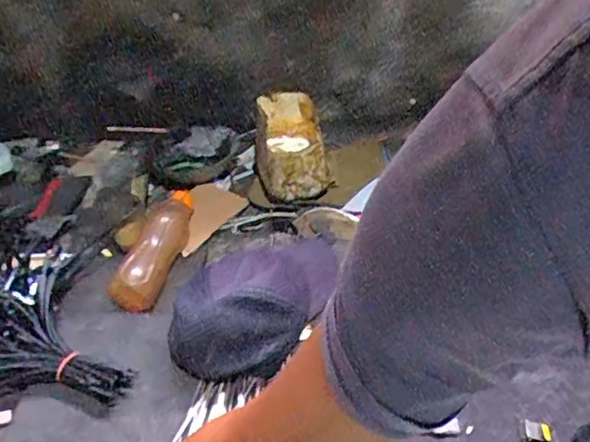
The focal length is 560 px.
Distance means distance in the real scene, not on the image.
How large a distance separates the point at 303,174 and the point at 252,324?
1.005ft

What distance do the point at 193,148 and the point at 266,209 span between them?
7.09 inches

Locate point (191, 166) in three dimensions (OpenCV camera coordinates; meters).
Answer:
(-0.187, -0.097, 1.007)

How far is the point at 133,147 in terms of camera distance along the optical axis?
3.645 feet

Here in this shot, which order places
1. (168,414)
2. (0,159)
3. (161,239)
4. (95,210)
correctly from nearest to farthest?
(168,414) → (161,239) → (95,210) → (0,159)

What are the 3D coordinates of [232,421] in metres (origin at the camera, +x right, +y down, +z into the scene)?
(-0.038, 0.121, 0.337)

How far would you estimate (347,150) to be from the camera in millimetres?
1010

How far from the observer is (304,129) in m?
1.051

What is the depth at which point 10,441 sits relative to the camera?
0.662 metres

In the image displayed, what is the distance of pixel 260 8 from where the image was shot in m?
0.967

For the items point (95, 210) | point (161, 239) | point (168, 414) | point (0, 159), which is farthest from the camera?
point (0, 159)

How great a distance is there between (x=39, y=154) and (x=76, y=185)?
143 mm

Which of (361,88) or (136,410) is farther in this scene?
(361,88)

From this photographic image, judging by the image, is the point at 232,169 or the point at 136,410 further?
the point at 232,169

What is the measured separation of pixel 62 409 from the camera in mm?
694

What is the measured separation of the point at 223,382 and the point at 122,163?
603 mm

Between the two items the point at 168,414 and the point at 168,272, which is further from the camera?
the point at 168,272

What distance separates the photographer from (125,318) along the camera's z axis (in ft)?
2.565

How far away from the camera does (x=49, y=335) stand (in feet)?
2.437

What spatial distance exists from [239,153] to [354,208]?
0.280 metres

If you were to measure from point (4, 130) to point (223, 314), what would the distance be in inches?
35.39

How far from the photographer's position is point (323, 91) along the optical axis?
1043 millimetres

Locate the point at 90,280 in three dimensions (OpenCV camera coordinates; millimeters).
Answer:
(-303, 88, 832)
